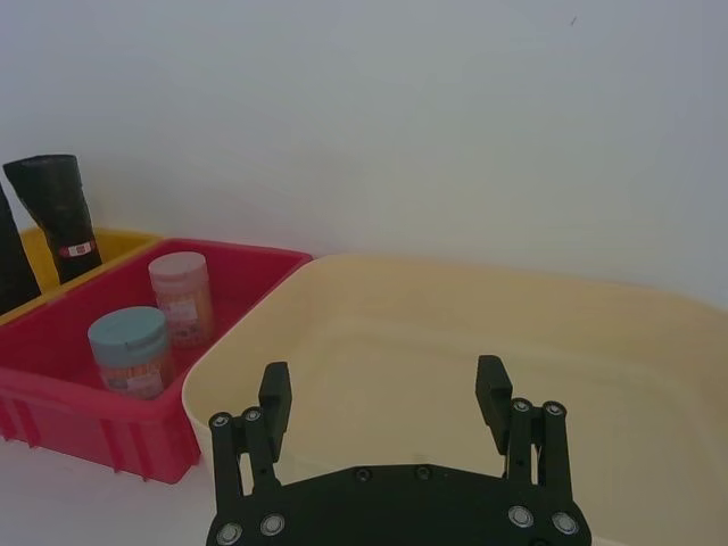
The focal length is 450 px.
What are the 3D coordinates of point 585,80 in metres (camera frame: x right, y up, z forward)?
(0.168, 0.146, 0.335)

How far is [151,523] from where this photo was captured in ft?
0.874

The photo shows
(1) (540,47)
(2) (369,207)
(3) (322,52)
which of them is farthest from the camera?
(2) (369,207)

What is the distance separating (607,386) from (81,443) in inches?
15.59

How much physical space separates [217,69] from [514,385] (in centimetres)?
38.6

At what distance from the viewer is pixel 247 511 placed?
0.341 feet

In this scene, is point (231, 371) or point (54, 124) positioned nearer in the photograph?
point (231, 371)

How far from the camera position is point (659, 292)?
0.364 metres

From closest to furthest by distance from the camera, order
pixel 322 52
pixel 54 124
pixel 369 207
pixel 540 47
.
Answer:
pixel 540 47, pixel 322 52, pixel 369 207, pixel 54 124

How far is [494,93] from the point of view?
0.356 m

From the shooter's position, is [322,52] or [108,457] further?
[322,52]

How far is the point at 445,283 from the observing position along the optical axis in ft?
1.371

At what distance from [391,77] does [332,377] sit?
0.260 metres

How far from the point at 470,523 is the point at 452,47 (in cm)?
34.8

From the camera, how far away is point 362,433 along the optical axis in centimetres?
33.5

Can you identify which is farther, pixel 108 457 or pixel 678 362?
pixel 678 362

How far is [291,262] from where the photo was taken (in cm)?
45.8

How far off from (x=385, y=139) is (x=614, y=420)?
0.960 feet

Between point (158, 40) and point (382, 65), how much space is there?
0.218m

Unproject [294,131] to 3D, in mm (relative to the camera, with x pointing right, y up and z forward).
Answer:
(-63, 133, 417)

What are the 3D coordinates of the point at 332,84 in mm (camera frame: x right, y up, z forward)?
(-25, 165, 390)

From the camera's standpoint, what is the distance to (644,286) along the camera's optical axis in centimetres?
38.3

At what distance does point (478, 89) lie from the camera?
35.8cm
